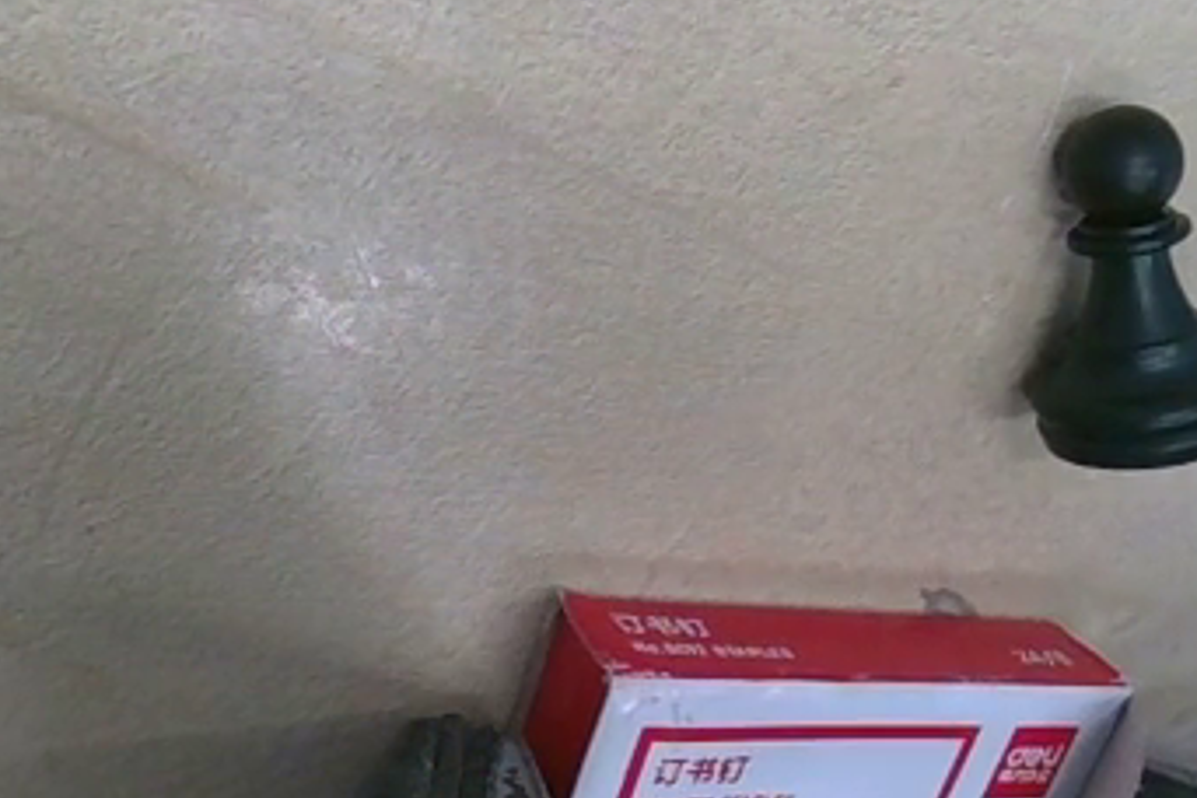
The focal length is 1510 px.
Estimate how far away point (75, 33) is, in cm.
10.5
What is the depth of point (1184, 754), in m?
0.20
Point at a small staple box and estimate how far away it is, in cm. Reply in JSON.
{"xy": [845, 778], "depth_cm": 15.3}
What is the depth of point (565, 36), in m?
0.12
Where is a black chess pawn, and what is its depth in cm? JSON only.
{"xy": [1146, 383], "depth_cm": 14.3}
